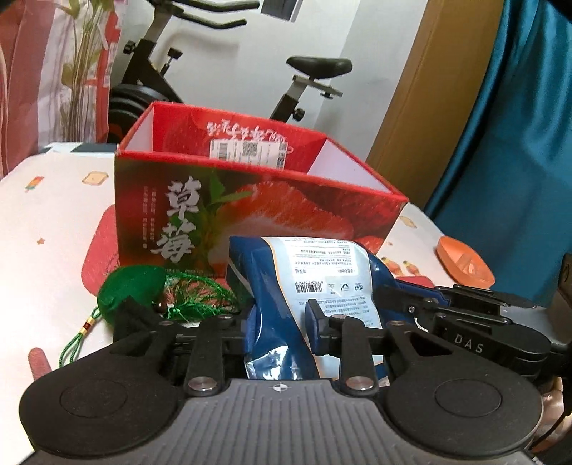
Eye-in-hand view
<question>Could you estimate how far the point at 161,157 is from the camera?</question>
<answer>7.1 inches.</answer>
<question>The point at 319,222 and the point at 153,167: which one is nearer to the camera?</question>
<answer>The point at 153,167.</answer>
<question>the point at 185,209 further than 20 inches from cam</question>
<answer>No.</answer>
<question>Out of the point at 425,237 and the point at 193,247, which one is the farther away?</question>
<answer>The point at 425,237.</answer>
